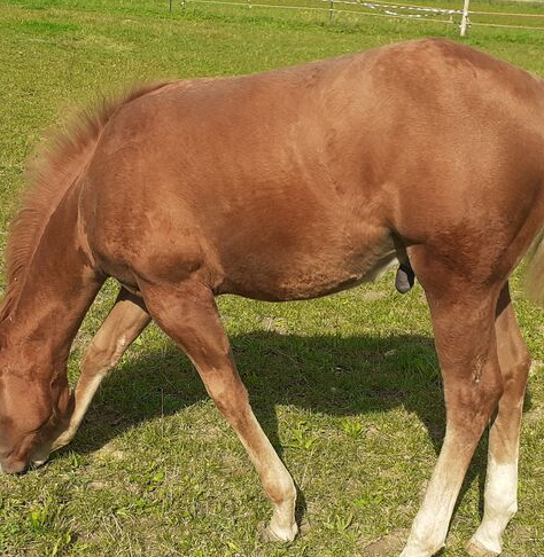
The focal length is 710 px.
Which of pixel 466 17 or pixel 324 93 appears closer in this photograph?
pixel 324 93

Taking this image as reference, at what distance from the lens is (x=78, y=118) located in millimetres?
3123

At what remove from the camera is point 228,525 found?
315 cm

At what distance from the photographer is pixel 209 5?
25106 millimetres

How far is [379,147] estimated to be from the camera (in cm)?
245

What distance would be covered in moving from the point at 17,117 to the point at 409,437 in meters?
7.76

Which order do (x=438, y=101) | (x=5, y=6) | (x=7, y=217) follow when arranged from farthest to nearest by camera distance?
(x=5, y=6) → (x=7, y=217) → (x=438, y=101)

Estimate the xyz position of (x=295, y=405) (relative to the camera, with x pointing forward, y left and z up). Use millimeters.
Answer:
(4119, -137, -738)

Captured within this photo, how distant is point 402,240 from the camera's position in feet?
8.49

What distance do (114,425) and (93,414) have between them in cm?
16

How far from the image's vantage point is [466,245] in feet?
8.07

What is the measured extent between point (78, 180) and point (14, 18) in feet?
54.8

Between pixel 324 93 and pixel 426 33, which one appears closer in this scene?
pixel 324 93

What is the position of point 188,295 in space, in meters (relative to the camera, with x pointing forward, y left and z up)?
(2.80, 0.33, -0.07)

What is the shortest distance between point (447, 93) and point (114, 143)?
1.30m

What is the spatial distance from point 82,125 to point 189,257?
871mm

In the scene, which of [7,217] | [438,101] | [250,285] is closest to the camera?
[438,101]

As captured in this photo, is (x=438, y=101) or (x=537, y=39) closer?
(x=438, y=101)

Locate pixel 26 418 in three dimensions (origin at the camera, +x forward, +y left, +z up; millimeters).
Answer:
(3184, 1095, -628)

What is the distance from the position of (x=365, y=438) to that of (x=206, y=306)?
1.47 m

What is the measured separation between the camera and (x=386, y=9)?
27.8 metres

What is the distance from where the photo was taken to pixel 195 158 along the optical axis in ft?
8.81

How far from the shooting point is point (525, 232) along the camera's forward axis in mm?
2581
